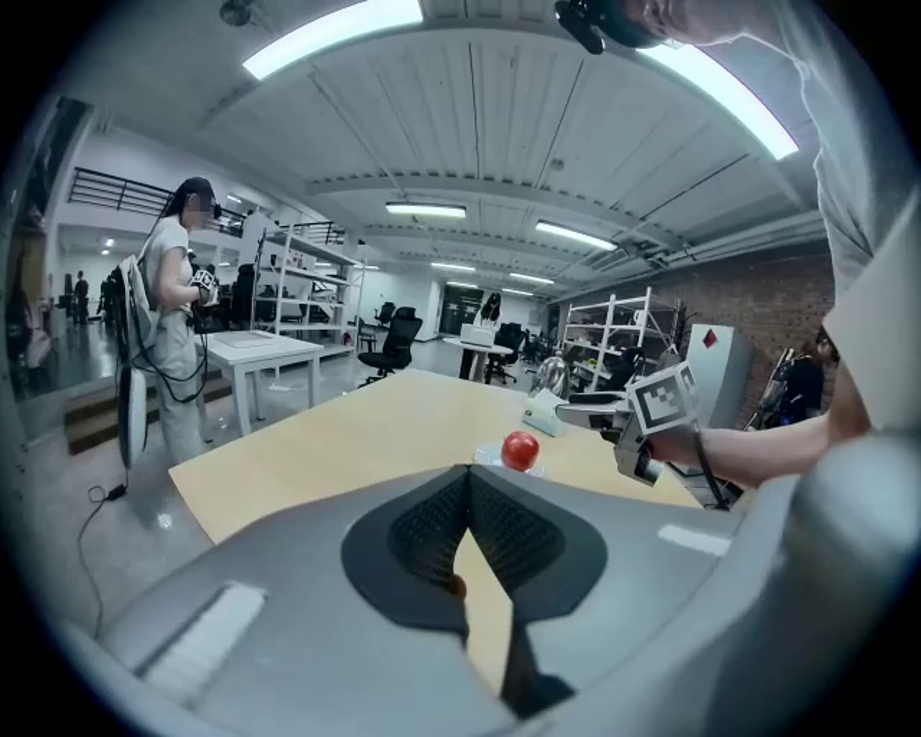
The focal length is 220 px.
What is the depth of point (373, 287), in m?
5.331
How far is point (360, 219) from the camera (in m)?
3.691
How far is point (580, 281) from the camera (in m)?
4.745
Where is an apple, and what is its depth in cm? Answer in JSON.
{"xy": [520, 449], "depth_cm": 38.1}
